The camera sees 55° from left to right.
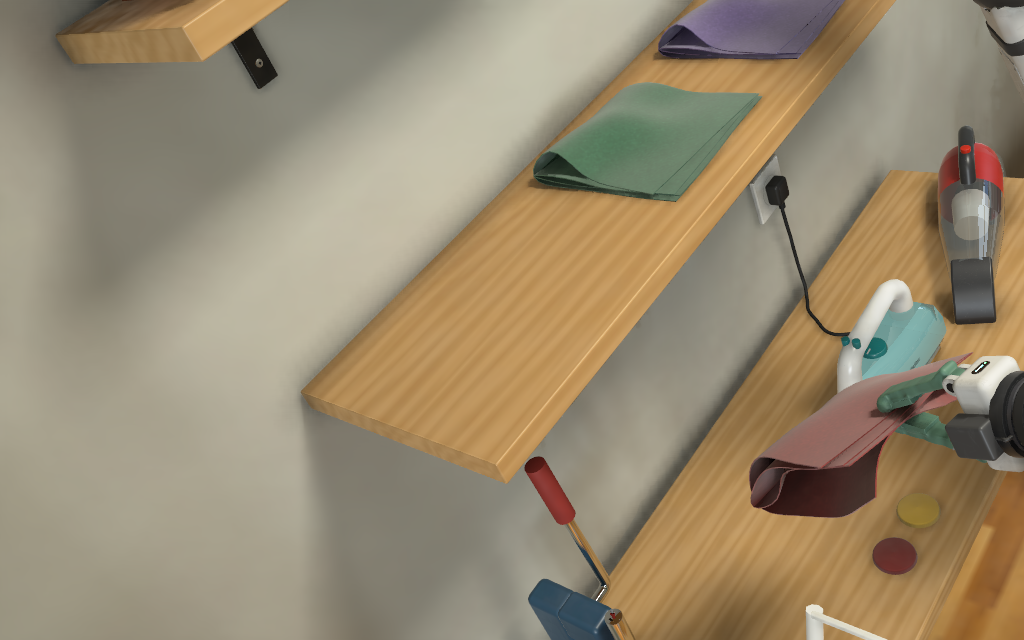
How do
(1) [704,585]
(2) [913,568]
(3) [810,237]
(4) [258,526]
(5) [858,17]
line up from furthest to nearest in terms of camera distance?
(3) [810,237] > (1) [704,585] > (2) [913,568] > (5) [858,17] > (4) [258,526]

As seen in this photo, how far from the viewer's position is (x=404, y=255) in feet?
3.487

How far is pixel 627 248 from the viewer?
38.22 inches

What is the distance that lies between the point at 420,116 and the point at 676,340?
62.0 cm

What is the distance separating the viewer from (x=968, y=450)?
2.572 ft

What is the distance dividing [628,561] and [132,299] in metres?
0.858

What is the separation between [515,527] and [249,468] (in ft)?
1.425

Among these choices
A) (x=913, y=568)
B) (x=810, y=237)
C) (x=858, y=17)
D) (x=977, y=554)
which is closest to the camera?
(x=858, y=17)

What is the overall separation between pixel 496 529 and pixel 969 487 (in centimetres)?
64.5

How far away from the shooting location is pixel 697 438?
158.8cm

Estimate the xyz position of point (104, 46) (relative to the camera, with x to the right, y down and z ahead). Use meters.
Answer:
(-0.300, -0.202, 0.718)

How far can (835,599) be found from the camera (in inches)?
49.91

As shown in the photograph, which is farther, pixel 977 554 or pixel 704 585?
pixel 977 554

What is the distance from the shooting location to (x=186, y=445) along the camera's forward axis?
90.7cm

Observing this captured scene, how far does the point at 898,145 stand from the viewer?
6.483 ft

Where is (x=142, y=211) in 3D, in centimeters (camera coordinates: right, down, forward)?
(-31.8, -9.3, 83.8)

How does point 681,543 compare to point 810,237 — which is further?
point 810,237

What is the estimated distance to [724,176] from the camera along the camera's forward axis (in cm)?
100.5

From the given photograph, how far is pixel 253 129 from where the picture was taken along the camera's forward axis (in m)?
0.903

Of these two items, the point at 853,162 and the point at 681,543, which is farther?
the point at 853,162

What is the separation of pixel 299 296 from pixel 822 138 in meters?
1.117

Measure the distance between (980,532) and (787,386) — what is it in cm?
95.0

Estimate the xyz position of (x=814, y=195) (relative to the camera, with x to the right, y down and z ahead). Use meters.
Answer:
(0.542, -0.223, 1.744)
